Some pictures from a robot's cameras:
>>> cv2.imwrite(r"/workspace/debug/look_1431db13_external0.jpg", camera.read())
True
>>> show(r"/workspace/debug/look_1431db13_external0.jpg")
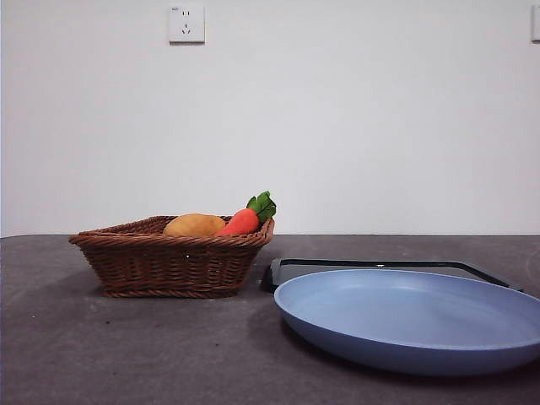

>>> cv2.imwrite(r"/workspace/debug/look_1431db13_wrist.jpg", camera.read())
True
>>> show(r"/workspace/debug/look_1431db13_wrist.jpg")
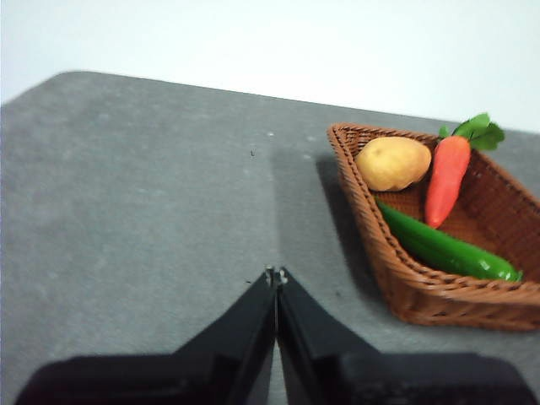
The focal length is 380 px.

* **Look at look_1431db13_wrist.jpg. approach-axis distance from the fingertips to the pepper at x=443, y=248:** 175 mm
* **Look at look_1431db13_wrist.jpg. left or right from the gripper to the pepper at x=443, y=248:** right
